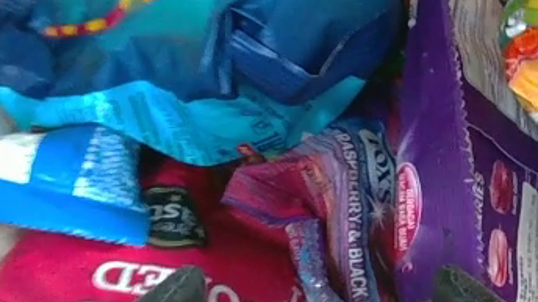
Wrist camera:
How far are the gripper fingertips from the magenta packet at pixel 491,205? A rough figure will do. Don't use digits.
six centimetres
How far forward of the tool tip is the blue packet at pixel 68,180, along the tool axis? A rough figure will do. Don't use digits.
four centimetres
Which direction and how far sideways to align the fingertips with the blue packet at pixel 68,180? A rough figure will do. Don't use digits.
left: seven centimetres
